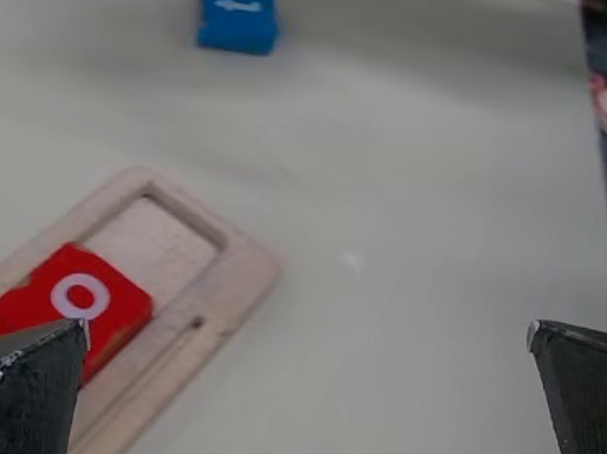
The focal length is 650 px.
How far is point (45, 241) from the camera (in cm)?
18.9
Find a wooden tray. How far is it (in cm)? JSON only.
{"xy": [205, 276], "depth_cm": 19.2}
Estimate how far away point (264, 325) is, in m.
0.189
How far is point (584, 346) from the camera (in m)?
0.086
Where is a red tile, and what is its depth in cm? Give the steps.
Position in the image: (74, 284)
Endpoints: (31, 273), (123, 345)
Size in pixels = sqrt((123 - 31)**2 + (345 - 273)**2) = 117 px
Physical size ~ 3.2 cm
Depth = focal length * physical size / size in pixels = 650 * 3.2 / 117 = 17.8 cm
